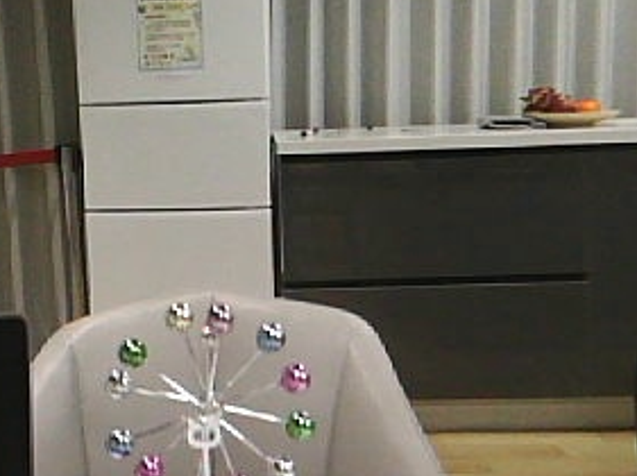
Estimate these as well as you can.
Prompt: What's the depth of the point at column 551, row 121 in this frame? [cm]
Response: 351.9 centimetres

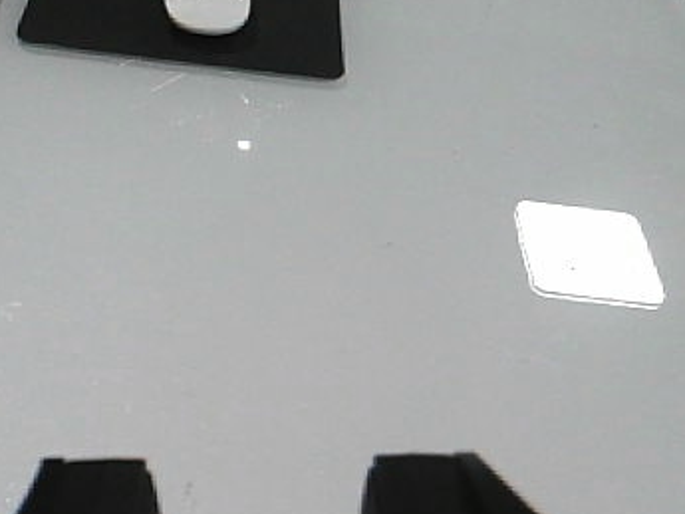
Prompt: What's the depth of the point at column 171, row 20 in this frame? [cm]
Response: 63.9 centimetres

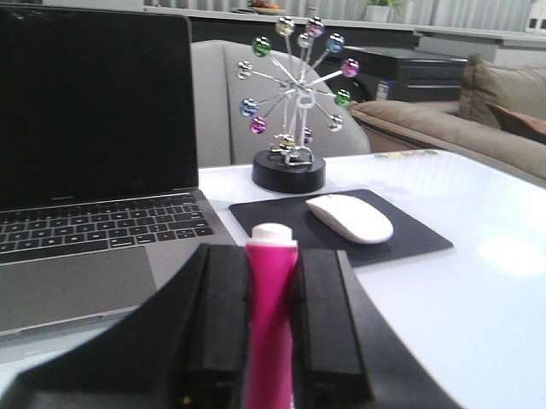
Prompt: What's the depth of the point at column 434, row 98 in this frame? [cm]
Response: 179.4 centimetres

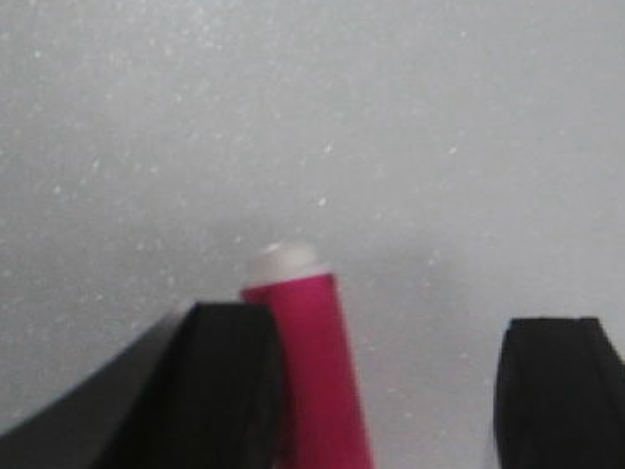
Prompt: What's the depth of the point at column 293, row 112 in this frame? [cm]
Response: 14.6 centimetres

